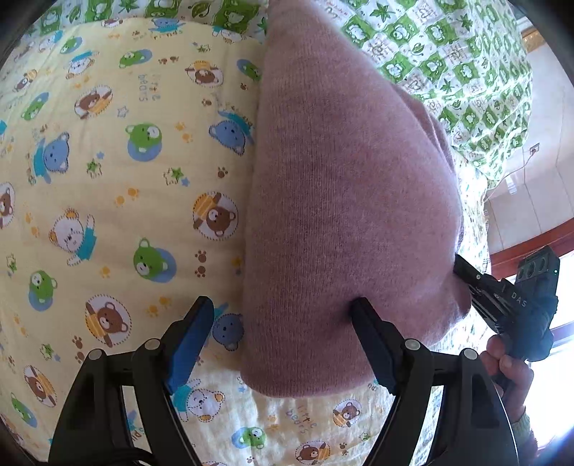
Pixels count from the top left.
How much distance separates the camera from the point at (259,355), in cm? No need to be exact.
11 cm
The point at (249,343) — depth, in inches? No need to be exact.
4 in
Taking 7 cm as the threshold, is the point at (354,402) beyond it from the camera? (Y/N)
Y
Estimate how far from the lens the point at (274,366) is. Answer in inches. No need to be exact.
4 in
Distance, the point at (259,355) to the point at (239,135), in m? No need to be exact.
0.15 m
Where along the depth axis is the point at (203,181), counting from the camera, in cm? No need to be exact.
13 cm
